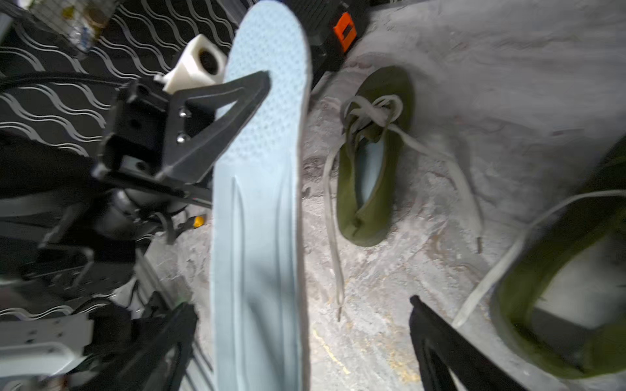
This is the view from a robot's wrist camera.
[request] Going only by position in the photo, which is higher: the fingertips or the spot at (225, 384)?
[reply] The fingertips.
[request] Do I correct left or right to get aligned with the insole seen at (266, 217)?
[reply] Left.
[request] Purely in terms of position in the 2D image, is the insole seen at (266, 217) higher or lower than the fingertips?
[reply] Higher.
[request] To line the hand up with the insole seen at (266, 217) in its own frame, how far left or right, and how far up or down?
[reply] 2.0 cm left and 2.6 cm up.
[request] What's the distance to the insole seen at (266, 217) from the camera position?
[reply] 11.2 cm.
